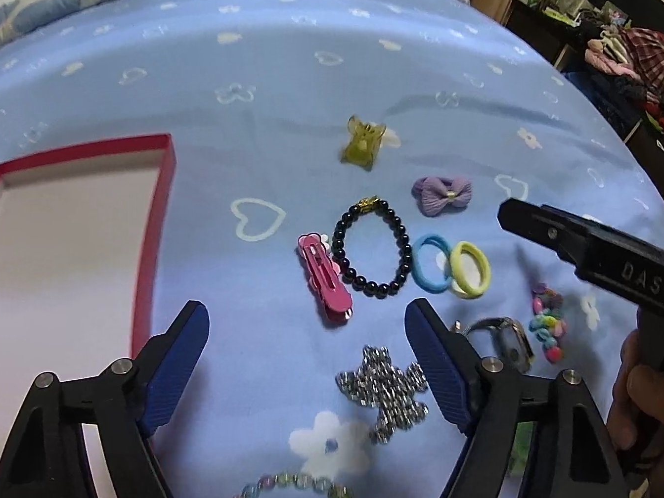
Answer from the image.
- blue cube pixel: not in view
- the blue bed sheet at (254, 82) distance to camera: 29.7 centimeters
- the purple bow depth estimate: 21.8 centimeters
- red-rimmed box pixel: (155, 201)
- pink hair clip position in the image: (326, 280)
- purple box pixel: can't see any purple box
